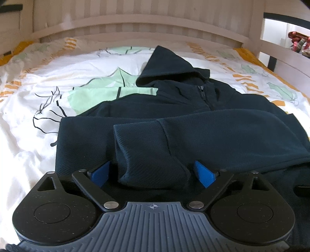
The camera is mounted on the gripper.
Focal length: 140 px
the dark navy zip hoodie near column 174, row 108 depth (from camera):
21.9 cm
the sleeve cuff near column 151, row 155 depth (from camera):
12.2 cm
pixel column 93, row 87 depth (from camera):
30.8 cm
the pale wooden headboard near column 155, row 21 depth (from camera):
77.9 cm
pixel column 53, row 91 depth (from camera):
27.1 cm
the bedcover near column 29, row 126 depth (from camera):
16.2 cm
